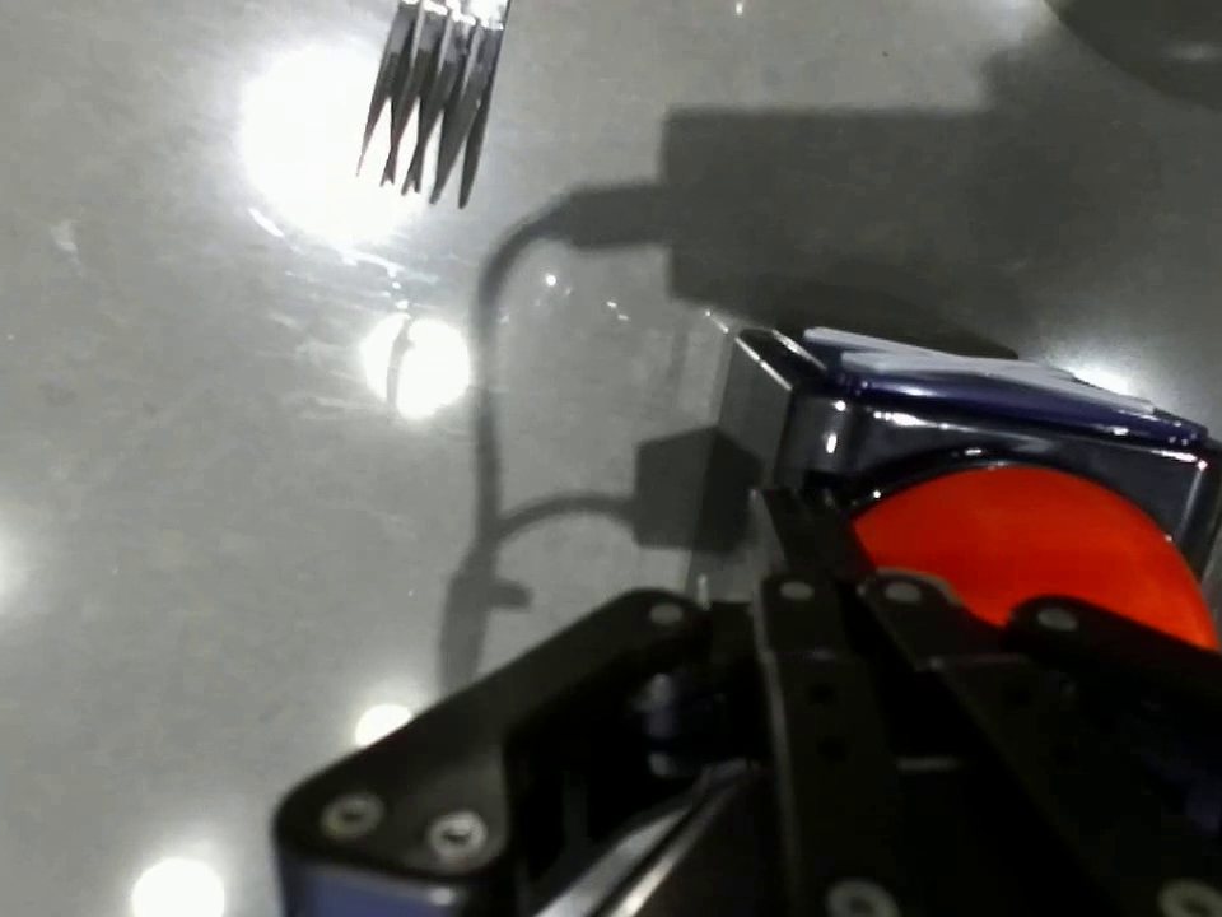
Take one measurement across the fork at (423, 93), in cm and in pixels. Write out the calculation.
Physical size ~ 2.8 cm
Endpoints: (375, 84), (489, 105)
Size in pixels = sqrt((489 - 375)**2 + (105 - 84)**2) = 116 px
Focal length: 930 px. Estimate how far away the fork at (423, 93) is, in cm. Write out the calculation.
Depth = focal length * physical size / size in pixels = 930 * 2.8 / 116 = 22.4 cm
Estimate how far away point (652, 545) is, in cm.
26.8
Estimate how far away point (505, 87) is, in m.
0.232
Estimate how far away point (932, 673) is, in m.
0.105
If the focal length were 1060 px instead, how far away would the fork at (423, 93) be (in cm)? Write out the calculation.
Depth = focal length * physical size / size in pixels = 1060 * 2.8 / 116 = 25.6 cm
